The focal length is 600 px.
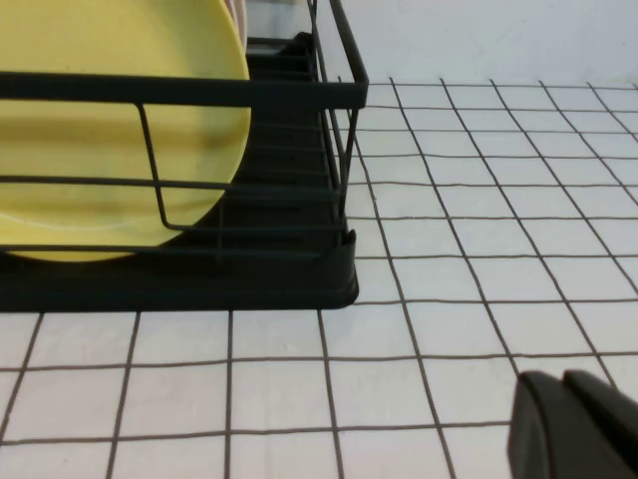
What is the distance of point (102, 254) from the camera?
33.6 centimetres

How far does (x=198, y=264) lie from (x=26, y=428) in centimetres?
11.6

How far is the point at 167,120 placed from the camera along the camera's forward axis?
32.8 centimetres

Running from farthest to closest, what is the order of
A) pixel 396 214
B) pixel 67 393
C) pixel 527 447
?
pixel 396 214, pixel 67 393, pixel 527 447

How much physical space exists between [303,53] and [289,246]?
23.7 centimetres

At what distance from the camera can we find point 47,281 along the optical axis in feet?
1.071

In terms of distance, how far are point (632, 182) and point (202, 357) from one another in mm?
359

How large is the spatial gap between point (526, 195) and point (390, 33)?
20.0cm

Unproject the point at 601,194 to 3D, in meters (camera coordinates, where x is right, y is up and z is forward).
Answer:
(0.218, 0.039, 0.455)

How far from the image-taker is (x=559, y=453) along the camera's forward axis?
8.4cm

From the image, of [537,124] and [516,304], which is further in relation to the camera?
[537,124]

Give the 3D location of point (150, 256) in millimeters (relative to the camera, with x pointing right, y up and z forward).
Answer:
(-91, -6, 342)

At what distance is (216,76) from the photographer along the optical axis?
1.041 feet

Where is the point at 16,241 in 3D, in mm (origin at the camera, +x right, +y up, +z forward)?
(-163, 3, 336)

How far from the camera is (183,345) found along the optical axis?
31.8cm

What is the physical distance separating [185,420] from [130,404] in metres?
0.029

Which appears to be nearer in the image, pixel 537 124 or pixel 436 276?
pixel 436 276

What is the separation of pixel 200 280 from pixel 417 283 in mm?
131

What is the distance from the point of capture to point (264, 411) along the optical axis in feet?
0.961

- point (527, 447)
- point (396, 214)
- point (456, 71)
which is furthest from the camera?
point (456, 71)

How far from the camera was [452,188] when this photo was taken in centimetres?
44.6

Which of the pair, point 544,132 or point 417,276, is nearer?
point 417,276

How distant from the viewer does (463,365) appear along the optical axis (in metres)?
0.324
